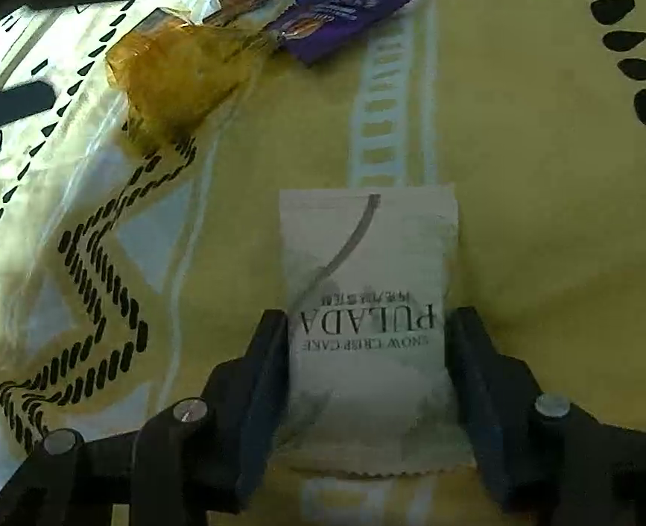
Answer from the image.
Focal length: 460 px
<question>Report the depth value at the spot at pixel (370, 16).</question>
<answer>approx. 6.4 in</answer>
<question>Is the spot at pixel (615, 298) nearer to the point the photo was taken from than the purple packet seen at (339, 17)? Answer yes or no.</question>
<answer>yes</answer>
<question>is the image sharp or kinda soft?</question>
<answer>It's a bit soft and grainy, though the large print on the packet is still readable.</answer>
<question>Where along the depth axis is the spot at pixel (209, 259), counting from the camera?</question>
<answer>approx. 5.8 in</answer>
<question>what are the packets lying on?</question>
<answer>They're on a patterned cloth.</answer>
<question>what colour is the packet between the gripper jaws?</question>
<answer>It's mostly white or off-white, with dark lettering.</answer>
